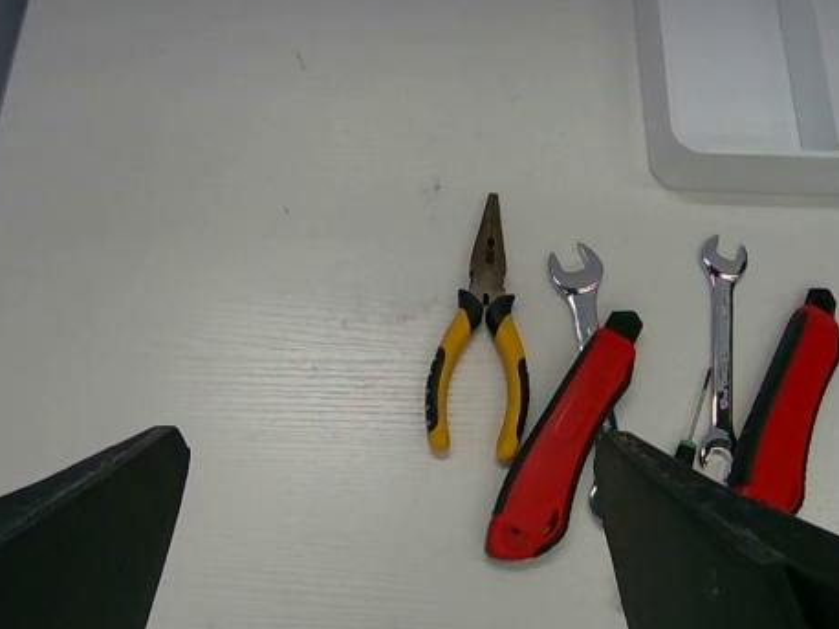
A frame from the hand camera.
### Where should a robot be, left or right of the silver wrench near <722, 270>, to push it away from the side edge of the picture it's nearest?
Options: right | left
right

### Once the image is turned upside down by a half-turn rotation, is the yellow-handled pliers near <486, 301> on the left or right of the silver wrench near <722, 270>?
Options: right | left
right

